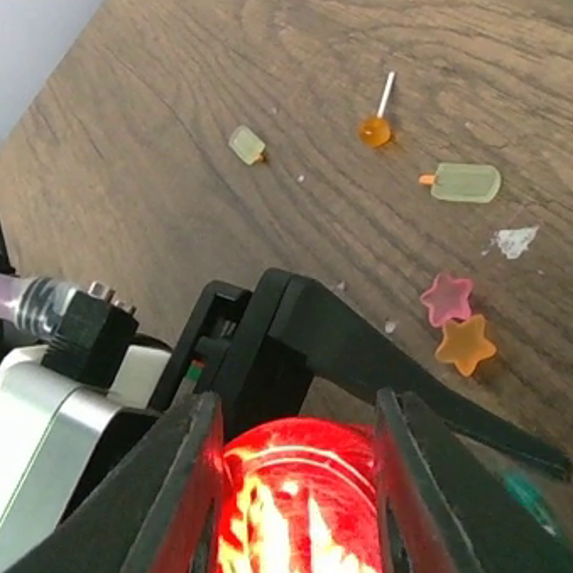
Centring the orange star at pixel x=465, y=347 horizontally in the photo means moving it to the left.
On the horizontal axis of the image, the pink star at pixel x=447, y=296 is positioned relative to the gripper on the right.
